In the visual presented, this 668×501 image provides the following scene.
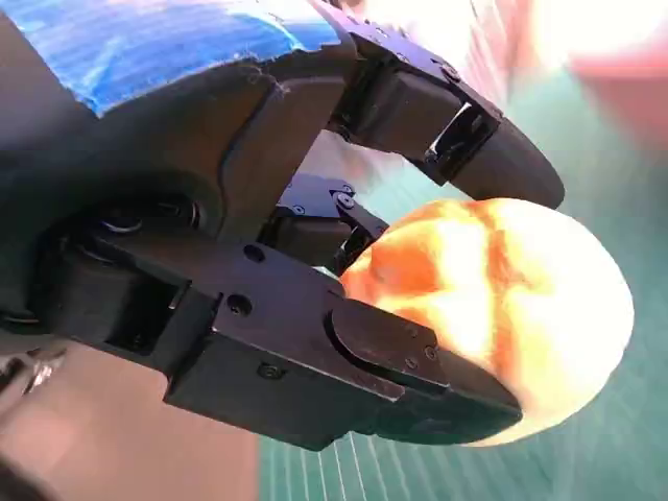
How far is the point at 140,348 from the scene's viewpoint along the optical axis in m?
0.07

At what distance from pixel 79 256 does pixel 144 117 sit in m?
0.02

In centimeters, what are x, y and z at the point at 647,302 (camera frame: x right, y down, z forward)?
(13.7, 2.1, 17.6)

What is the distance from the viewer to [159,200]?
0.208 ft

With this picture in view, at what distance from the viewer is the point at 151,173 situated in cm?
5.9

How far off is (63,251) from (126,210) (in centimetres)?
1.0

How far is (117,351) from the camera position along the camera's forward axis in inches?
2.58

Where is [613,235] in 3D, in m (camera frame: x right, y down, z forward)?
(0.147, -0.009, 0.212)

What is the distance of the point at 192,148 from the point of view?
60mm

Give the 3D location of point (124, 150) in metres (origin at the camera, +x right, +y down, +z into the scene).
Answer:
(-0.028, -0.014, 0.054)

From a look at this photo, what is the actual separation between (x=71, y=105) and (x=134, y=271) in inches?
0.91

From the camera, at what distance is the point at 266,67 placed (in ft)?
0.19

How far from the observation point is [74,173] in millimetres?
52

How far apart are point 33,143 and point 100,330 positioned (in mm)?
30

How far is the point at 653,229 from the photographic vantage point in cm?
20.0

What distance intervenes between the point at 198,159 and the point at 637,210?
0.24 m

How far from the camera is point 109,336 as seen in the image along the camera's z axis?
6.5 centimetres
